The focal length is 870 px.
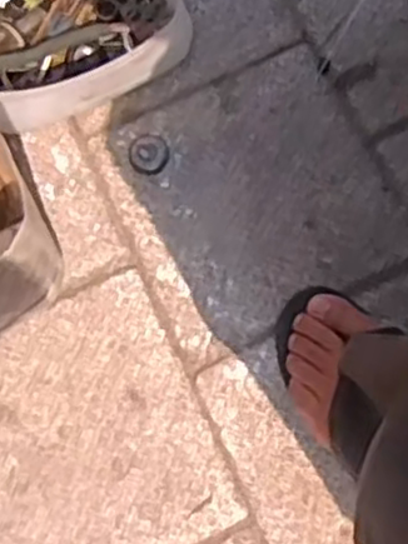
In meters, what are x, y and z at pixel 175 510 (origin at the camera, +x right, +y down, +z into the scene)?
(-0.024, 0.203, 0.767)

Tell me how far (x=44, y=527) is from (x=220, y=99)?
42.3 cm

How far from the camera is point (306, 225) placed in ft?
2.68

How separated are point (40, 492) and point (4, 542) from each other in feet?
0.16

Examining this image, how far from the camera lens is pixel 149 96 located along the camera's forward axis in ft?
2.78

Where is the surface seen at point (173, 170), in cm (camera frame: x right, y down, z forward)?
(-2.9, -9.7, 82.1)

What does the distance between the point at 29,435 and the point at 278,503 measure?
8.87 inches

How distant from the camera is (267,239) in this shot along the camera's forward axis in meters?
0.81

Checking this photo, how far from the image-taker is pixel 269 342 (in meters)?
0.79

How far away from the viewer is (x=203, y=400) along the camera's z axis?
30.95 inches

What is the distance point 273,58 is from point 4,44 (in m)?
0.26

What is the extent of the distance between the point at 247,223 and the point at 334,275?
0.10 m

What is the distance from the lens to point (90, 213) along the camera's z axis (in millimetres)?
821

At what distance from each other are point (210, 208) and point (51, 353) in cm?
19.8

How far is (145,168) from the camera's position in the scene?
0.82 metres

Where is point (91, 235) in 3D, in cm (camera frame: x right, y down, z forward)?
(-10.6, -3.5, 81.7)

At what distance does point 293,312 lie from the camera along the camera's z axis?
2.567 ft

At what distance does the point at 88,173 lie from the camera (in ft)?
2.71
